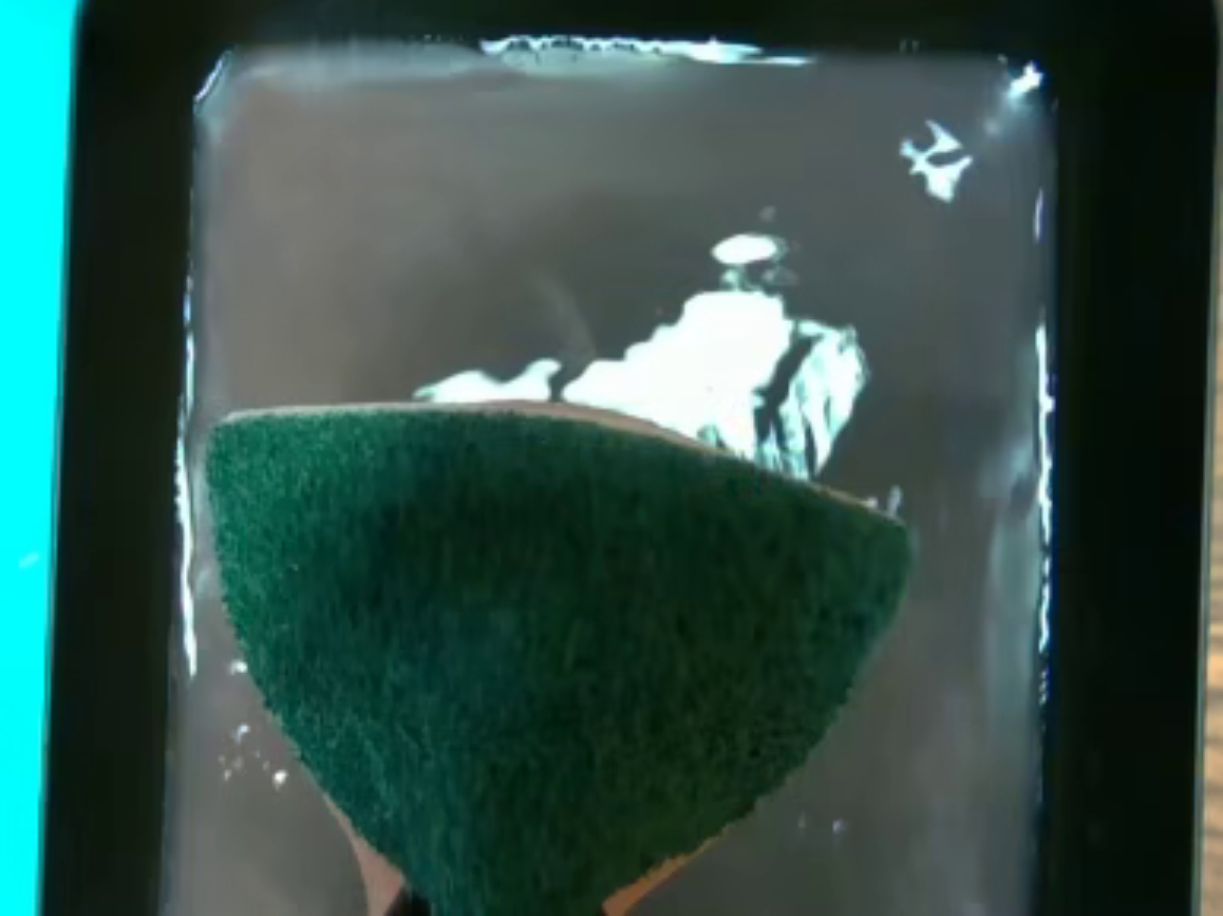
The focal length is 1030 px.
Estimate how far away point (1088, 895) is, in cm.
18.5
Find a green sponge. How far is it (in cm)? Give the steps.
Pixel: (559, 610)
Edges: (319, 412), (724, 823)
Apparent size = √((724 − 319)² + (823 − 412)²) = 577 px
Physical size ≈ 4.6 cm
Depth = focal length × physical size / apparent size = 1030 × 4.6 / 577 = 8.2 cm
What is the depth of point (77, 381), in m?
0.185
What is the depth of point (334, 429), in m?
0.084
